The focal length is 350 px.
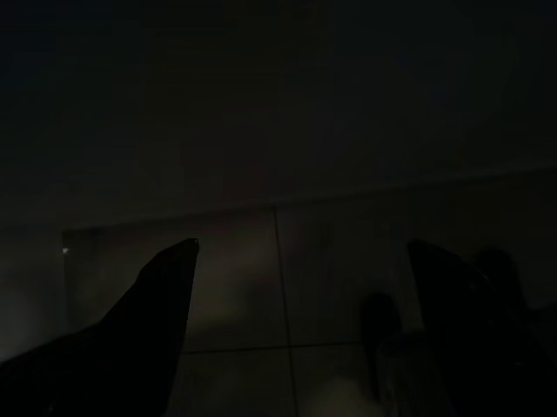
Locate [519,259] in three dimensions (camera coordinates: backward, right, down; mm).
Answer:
(-580, 403, 84)

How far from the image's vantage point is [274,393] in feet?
2.100

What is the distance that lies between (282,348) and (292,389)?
0.078 meters

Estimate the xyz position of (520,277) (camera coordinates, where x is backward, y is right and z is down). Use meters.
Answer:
(-0.579, 0.405, 0.115)

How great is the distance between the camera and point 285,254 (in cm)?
64.0

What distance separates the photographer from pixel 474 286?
75 millimetres

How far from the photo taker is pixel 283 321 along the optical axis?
63.8 cm

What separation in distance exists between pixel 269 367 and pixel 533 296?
0.473 m

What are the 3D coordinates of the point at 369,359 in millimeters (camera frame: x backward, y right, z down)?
(-613, 159, 267)

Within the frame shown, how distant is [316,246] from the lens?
632mm

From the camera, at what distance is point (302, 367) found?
632 mm

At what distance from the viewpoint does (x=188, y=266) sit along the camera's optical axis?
0.099 m

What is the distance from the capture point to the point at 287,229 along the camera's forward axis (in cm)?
64.0

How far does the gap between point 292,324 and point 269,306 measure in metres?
0.054

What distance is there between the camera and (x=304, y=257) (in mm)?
635

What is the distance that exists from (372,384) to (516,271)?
315mm

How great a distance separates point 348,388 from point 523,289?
0.344 meters
